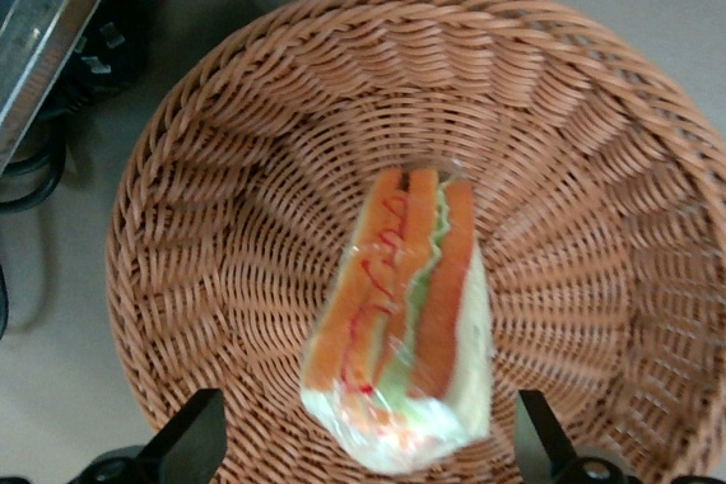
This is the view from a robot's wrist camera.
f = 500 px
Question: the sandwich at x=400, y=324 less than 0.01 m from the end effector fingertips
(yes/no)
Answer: No

